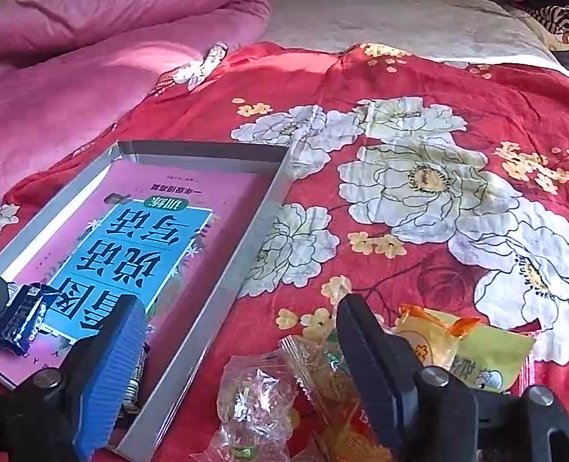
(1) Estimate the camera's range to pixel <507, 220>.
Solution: 26.6 centimetres.
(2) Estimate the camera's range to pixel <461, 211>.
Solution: 29.9 centimetres.
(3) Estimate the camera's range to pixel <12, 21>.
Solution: 58.5 centimetres.
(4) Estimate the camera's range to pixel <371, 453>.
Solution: 15.3 centimetres.
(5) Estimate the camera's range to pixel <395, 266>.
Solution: 26.4 centimetres.
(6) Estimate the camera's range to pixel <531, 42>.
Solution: 72.5 centimetres.
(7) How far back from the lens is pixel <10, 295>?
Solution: 25.6 centimetres.
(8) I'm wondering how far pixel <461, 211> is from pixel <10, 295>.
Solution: 38.1 centimetres.
